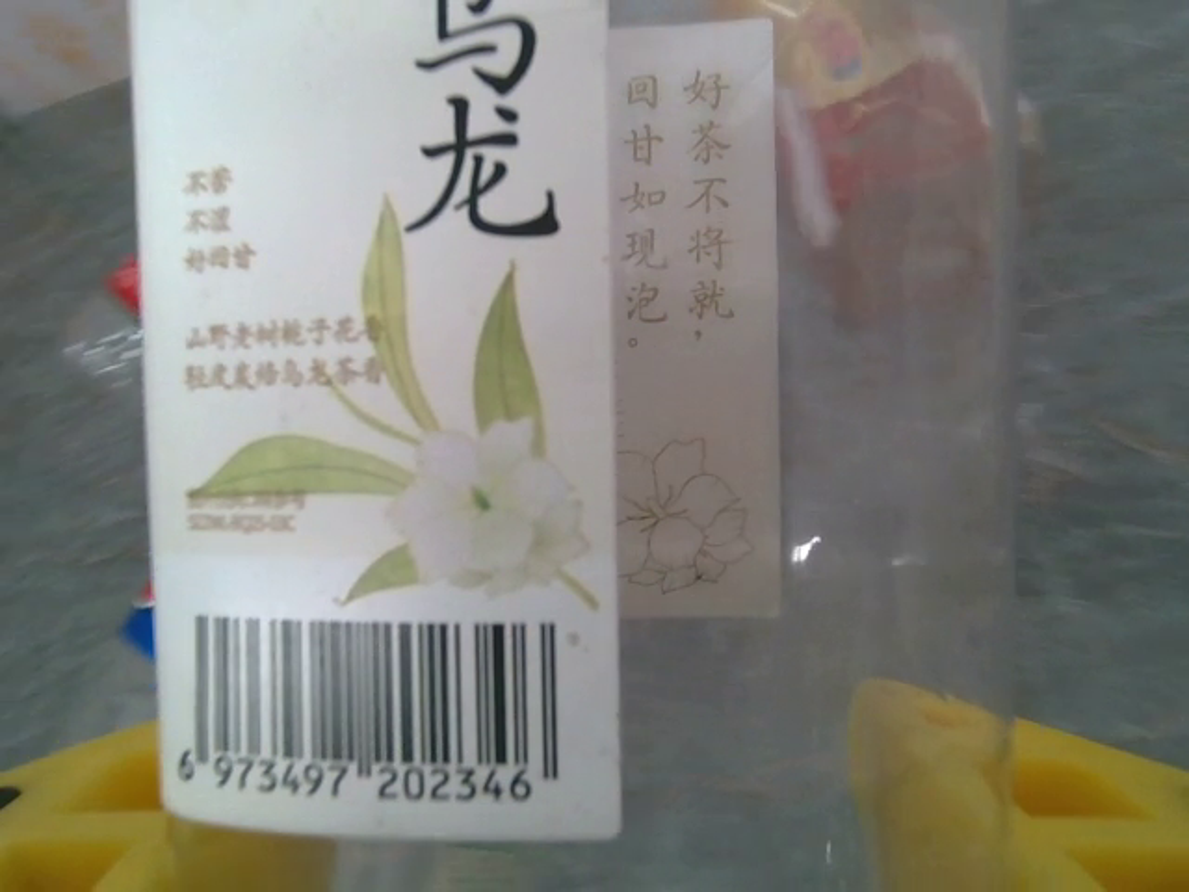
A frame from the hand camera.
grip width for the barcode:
1.0 cm
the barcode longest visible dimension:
2.6 cm
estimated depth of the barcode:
5.0 cm
